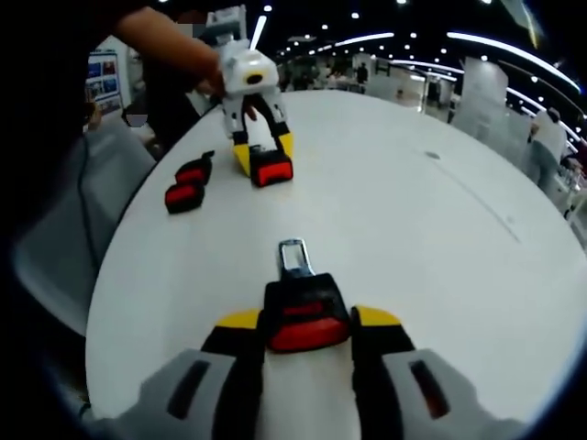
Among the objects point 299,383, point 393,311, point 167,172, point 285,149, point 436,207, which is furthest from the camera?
point 167,172

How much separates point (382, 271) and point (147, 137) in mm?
2013

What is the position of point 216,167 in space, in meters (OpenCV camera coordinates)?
(-0.145, -0.100, 0.307)

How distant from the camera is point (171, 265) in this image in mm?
160

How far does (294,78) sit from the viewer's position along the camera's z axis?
430.8 cm

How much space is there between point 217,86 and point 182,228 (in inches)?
8.92

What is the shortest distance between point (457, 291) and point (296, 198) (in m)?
0.200

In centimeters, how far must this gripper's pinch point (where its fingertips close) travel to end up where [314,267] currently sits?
4.3

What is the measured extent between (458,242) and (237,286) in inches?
9.15

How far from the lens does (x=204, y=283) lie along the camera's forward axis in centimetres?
14.7

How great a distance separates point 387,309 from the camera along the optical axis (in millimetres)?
126

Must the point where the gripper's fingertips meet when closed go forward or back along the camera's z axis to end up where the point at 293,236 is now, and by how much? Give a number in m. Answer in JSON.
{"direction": "forward", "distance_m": 0.058}

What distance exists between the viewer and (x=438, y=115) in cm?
334.7

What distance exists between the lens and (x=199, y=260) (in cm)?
16.5

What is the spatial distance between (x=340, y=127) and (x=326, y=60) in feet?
18.796

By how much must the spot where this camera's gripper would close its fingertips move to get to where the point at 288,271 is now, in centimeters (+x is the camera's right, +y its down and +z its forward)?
(-1.3, -2.7, 1.4)

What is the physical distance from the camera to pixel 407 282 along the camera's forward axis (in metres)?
0.140

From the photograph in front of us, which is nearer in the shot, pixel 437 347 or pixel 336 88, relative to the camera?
pixel 437 347

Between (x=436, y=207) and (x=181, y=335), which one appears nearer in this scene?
(x=181, y=335)

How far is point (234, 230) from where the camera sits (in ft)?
0.631

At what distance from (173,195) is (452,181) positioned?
0.434 metres

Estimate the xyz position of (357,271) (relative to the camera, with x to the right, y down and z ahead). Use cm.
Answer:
(4.7, 3.9, 15.2)

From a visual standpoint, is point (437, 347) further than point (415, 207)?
No

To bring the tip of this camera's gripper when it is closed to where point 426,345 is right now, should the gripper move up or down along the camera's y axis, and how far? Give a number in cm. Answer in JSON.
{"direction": "down", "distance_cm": 2.7}

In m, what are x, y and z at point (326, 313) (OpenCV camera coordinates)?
(0.015, 0.050, 0.102)

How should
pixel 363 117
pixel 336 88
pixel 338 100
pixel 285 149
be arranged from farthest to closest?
pixel 336 88, pixel 338 100, pixel 363 117, pixel 285 149

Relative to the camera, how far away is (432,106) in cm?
343.2
